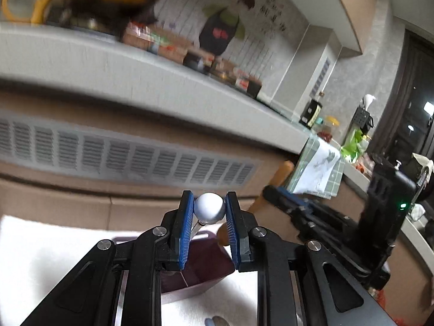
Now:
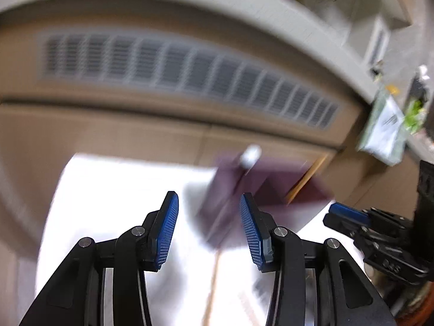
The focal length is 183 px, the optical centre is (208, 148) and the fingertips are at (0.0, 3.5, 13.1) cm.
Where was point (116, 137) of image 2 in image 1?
[34, 206]
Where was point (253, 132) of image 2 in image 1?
[154, 198]
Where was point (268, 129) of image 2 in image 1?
[173, 195]
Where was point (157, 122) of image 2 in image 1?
[66, 195]
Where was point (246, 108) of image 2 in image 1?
[146, 180]
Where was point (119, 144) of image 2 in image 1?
[38, 211]
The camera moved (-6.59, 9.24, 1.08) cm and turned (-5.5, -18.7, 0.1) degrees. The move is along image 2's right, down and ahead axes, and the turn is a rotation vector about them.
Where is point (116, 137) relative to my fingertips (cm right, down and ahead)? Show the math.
In image 1: (34, 206)
Lens distortion: too large to triangulate
Depth by eye ≈ 27.7 cm
Right of the camera ≈ -15.1 cm
Down from the camera ≈ -1.8 cm
Offset = (right, down, depth) − fingertips = (-15.1, -1.8, 27.7) − (0.0, 3.5, 13.1) = (-15.1, -5.3, 14.6) cm
Would closing now pinch that exact spot? no
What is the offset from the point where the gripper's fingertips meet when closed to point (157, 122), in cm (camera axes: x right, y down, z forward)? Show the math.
In image 1: (66, 195)
Lens distortion: too large to triangulate
Depth by eye ≈ 28.2 cm
Right of the camera ≈ -8.1 cm
Down from the camera ≈ -4.0 cm
Offset = (right, down, depth) − fingertips = (-8.1, -4.0, 28.2) − (0.0, 3.5, 13.1) = (-8.1, -7.5, 15.1) cm
Would closing now pinch that exact spot? no
